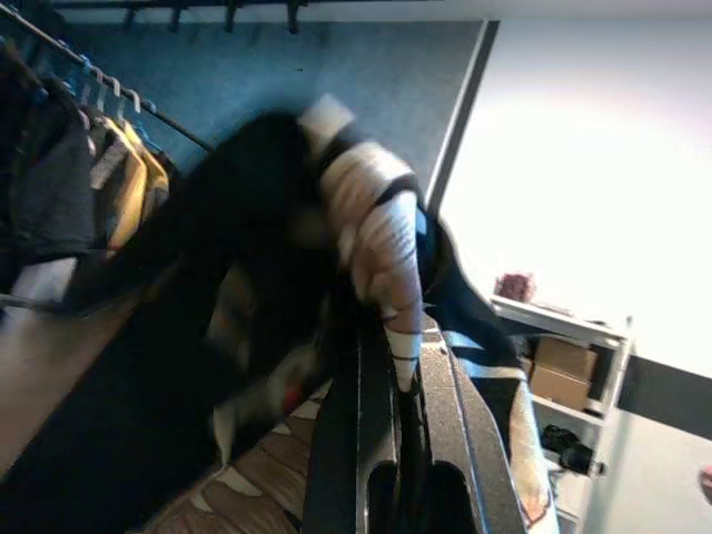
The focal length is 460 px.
Find the distance between the spot at (115, 99) and the camera. (in centimetres) Round it. Reply in plain English. -> Roughly 90 cm.
Looking at this photo, is the spot at (224, 515) or the spot at (15, 205) farther from where the picture was taken? Reply in plain English. -> The spot at (15, 205) is the farther one.
Based on this photo, what's the distance between the spot at (224, 515) and the spot at (295, 404), in centimetres? Round it. Reply in plain English. -> It comes to 3 cm.
